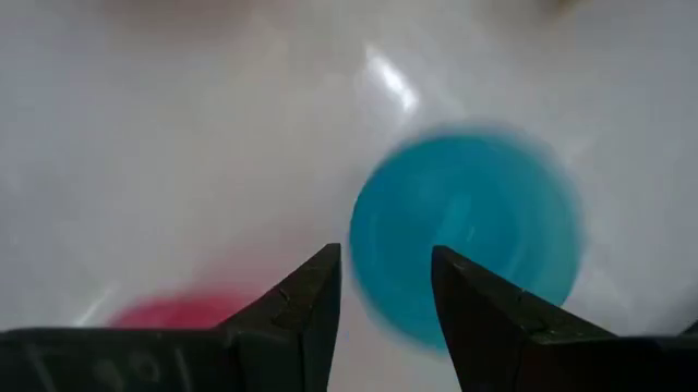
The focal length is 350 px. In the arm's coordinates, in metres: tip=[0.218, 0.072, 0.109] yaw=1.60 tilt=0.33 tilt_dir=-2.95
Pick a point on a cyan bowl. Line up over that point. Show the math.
Cyan bowl: pixel (469, 228)
Going straight down, the gripper lands at: (376, 217)
Error right in the picture: about 0.064 m
Error up in the picture: about -0.007 m
Picture right, in the arm's axes = (cos(yaw), sin(yaw)) = (cos(1.60), sin(1.60)) = (-0.029, 1.000)
Picture up, in the arm's axes = (-sin(yaw), cos(yaw)) = (-1.000, -0.029)
Move = error right * picture right + error up * picture up = 0.064 * (-0.029, 1.000) + (-0.007) * (-1.000, -0.029) = (0.005, 0.064) m
Goal = tip + move = (0.218, 0.072) + (0.005, 0.064) = (0.223, 0.136) m
Distance to move = sqrt(0.005^2 + 0.064^2) = 0.064 m
Lined up already (within 0.02 m)? 0.064 >= 0.02, so no
